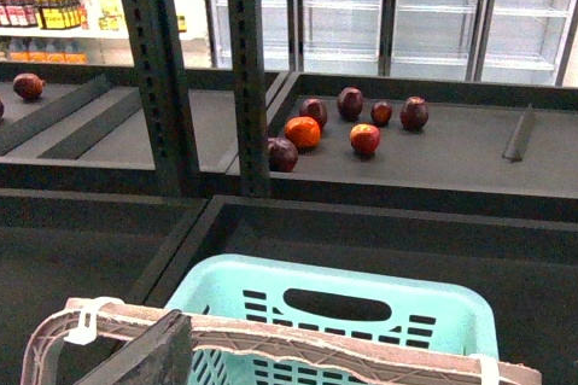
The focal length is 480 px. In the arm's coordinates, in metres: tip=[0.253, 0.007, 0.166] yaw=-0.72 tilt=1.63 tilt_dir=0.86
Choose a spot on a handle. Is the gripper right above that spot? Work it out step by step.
Handle: at (319, 351)
Spot straight below the gripper: below the picture
Gap right in the picture ≈ -0.018 m
Gap up in the picture ≈ 0.120 m
Picture right, in the arm's axes = (cos(yaw), sin(yaw)) = (cos(-0.72), sin(-0.72)) = (0.752, -0.659)
Picture up, in the arm's axes = (-sin(yaw), cos(yaw)) = (0.659, 0.752)
Move = gap right × picture right + gap up × picture up = -0.018 × (0.752, -0.659) + 0.120 × (0.659, 0.752) = (0.066, 0.102) m
Target = tip + move = (0.253, 0.007) + (0.066, 0.102) = (0.319, 0.109) m
Distance to move = √(0.066² + 0.102²) = 0.121 m
Lined up (within 0.02 m)? 0.121 ≥ 0.02, so no
